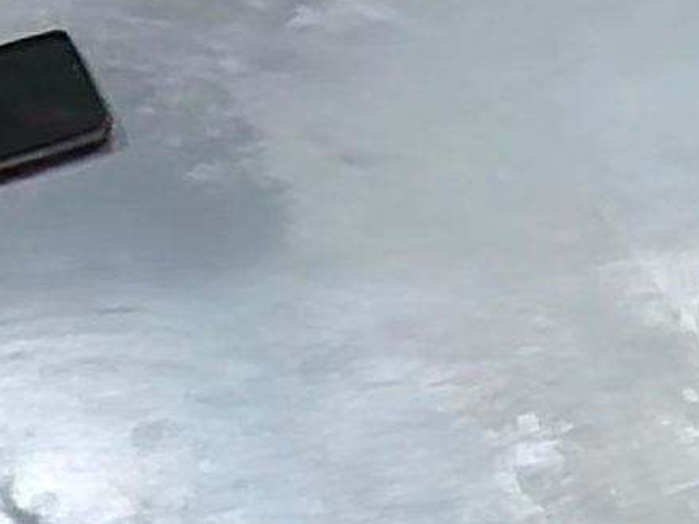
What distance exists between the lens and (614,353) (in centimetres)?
55.5

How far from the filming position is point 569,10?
68.8cm

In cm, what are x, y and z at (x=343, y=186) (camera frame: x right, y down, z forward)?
(-0.3, -3.5, 59.9)

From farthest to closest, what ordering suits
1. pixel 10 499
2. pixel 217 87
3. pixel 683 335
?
1. pixel 217 87
2. pixel 683 335
3. pixel 10 499

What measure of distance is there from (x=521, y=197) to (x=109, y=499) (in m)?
0.238

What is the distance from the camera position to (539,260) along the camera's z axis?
582mm

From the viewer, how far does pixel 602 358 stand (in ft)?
1.814

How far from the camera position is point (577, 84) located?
65.5 centimetres

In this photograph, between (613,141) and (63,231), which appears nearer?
(63,231)

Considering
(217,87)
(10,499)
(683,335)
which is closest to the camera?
(10,499)

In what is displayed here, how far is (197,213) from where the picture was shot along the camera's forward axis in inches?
23.08

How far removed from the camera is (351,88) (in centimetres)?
63.5

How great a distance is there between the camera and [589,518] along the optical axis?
50.6 cm

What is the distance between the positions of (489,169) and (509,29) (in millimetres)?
97

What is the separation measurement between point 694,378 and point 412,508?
0.137 m

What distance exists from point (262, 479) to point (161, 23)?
264 millimetres

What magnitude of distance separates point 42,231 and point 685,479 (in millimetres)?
292

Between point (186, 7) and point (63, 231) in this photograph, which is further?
point (186, 7)

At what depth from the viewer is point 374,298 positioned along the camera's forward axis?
56.3 centimetres

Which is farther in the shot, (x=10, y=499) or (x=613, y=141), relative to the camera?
(x=613, y=141)

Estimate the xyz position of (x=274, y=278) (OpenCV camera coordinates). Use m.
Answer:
(-0.033, 0.007, 0.565)

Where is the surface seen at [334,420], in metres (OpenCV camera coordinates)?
(-0.006, 0.064, 0.525)

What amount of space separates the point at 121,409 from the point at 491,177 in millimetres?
208
